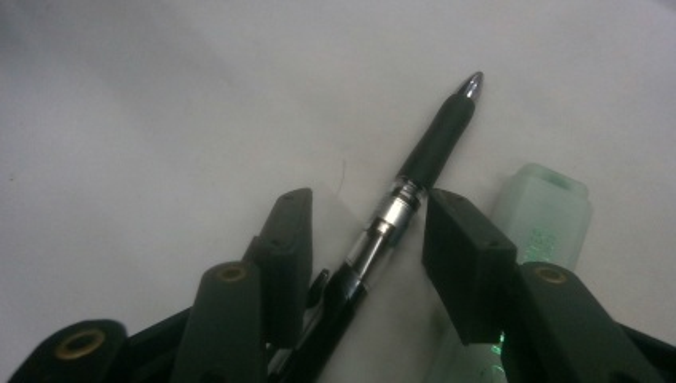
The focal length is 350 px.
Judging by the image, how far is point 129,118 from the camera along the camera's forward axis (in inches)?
5.13

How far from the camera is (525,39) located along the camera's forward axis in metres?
0.142

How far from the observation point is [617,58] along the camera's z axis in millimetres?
138

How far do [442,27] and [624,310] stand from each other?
0.120 meters

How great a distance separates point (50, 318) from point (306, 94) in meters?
0.111

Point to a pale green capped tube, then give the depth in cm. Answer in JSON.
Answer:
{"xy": [549, 213], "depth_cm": 9.9}

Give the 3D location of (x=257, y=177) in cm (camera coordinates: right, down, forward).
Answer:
(-2.8, -0.5, 12.1)

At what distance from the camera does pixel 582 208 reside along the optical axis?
0.100 metres

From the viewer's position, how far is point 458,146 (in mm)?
125

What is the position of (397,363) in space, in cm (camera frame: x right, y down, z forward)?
(1.7, 4.9, 9.9)

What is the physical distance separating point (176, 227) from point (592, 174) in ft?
0.470

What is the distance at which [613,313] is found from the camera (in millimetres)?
103

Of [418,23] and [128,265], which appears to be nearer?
[128,265]

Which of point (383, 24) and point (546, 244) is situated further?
point (383, 24)

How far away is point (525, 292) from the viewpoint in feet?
0.197

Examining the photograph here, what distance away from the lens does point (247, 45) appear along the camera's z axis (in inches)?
5.62

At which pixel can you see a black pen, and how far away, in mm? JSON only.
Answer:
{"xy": [431, 152], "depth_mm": 101}

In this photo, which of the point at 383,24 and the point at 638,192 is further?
the point at 383,24

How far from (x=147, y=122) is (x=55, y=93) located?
4.2 cm
